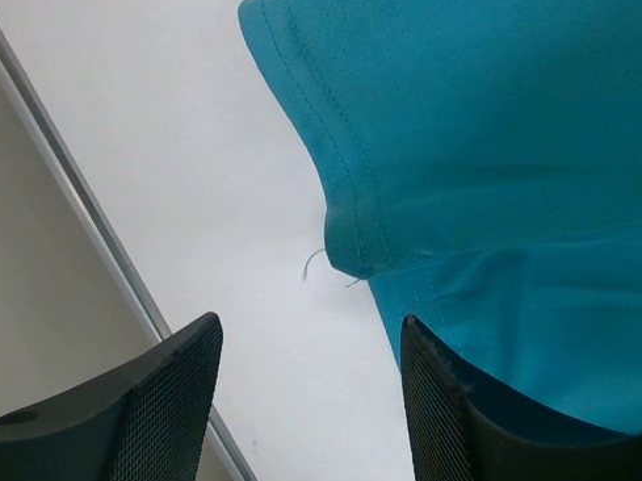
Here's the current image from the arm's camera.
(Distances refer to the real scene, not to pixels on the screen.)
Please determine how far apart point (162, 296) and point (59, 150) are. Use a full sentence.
The distance from point (162, 296) to point (59, 150) is 9cm.

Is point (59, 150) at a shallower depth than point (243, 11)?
Nope

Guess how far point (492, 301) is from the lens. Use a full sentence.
From the lens, point (492, 301) is about 19cm away.

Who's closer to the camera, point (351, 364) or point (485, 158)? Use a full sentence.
Checking point (351, 364) against point (485, 158), the one with less depth is point (485, 158).

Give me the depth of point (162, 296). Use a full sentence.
Point (162, 296) sits 27cm from the camera.

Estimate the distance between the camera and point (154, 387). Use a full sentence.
The depth of point (154, 387) is 9cm.

